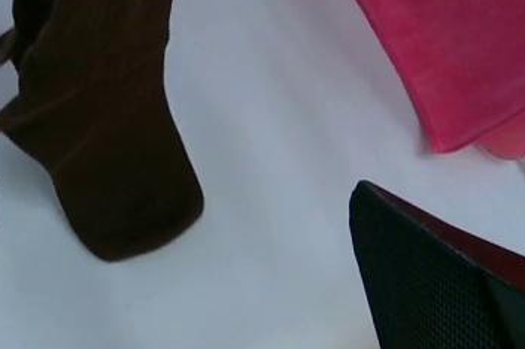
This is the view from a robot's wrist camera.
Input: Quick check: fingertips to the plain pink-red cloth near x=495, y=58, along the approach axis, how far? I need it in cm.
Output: 23.0
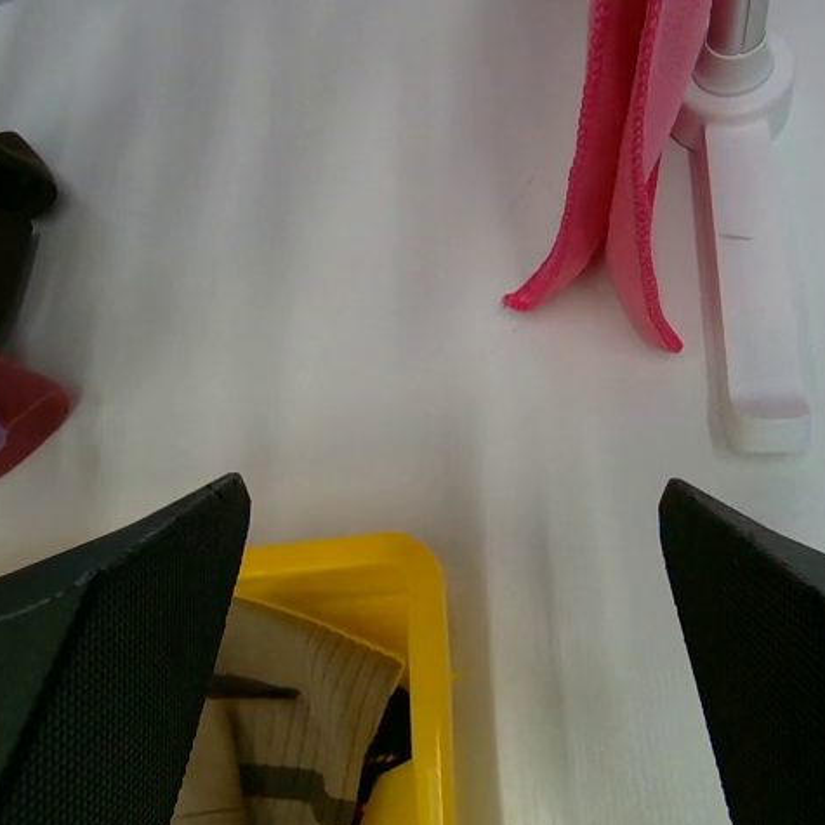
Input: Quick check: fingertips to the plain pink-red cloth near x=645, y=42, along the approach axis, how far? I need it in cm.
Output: 9.7
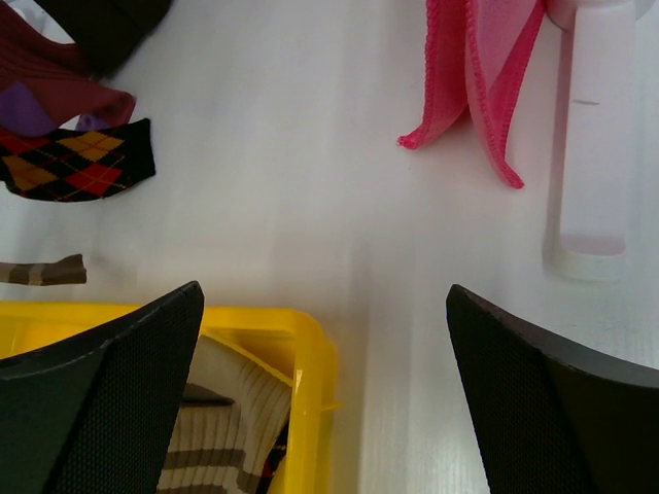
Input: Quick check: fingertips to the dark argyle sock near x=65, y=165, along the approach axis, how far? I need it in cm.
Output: 20.3
